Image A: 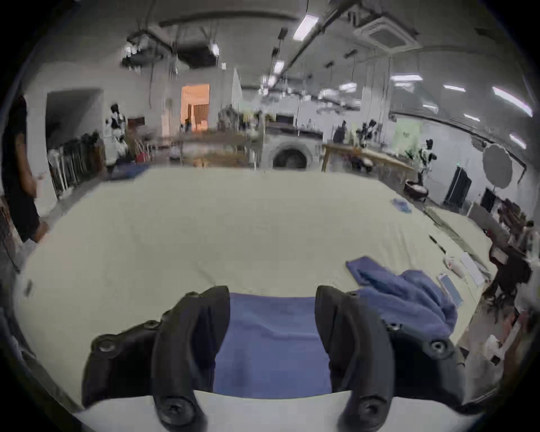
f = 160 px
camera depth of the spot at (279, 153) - 147 cm
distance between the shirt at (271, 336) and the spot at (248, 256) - 19 cm
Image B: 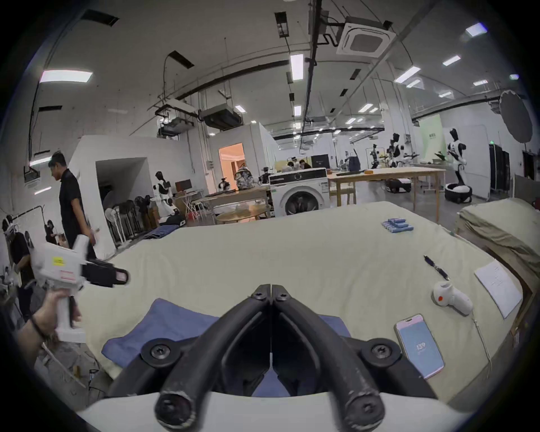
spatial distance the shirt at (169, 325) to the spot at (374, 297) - 55 cm
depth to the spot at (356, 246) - 56 cm
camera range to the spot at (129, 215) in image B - 383 cm
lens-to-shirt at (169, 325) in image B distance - 32 cm
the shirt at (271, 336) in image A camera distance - 22 cm
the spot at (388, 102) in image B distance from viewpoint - 409 cm
